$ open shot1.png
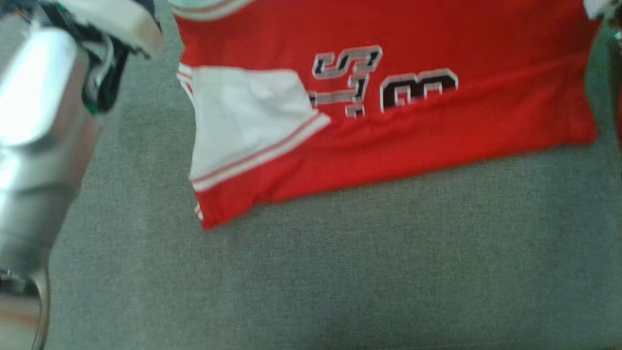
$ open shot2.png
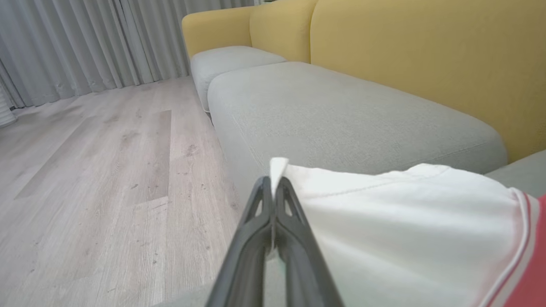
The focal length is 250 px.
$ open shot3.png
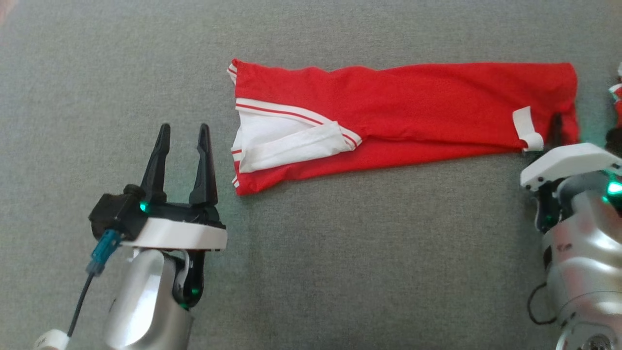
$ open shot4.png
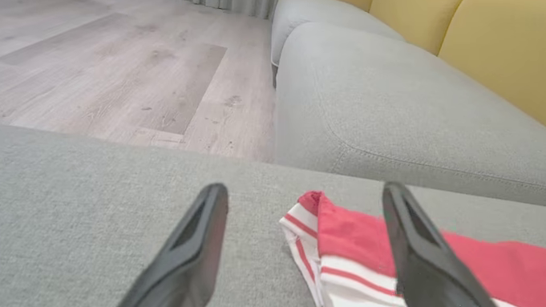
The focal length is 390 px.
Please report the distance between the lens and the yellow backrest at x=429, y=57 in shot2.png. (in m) 0.716
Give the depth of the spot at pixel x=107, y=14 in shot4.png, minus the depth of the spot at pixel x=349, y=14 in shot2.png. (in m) 1.325
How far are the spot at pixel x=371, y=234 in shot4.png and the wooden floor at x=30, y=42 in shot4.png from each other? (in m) 1.813
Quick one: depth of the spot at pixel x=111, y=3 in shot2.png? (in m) 2.636
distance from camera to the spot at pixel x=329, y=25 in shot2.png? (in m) 1.182
